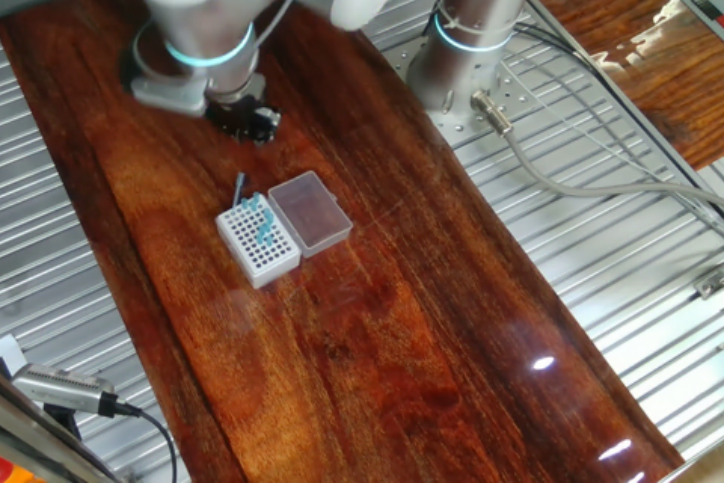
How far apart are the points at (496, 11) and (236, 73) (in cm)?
43.6
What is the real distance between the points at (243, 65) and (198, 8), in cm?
13.9
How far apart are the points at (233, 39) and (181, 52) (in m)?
0.058
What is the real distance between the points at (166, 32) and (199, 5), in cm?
7.4
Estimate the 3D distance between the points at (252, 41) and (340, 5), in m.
0.142
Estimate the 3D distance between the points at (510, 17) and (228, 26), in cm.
50.7
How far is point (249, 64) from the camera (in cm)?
80.7
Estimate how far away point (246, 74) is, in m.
0.818
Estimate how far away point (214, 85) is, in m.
0.811
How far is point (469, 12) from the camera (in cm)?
102.2
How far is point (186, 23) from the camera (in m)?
0.686
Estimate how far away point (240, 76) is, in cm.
80.9
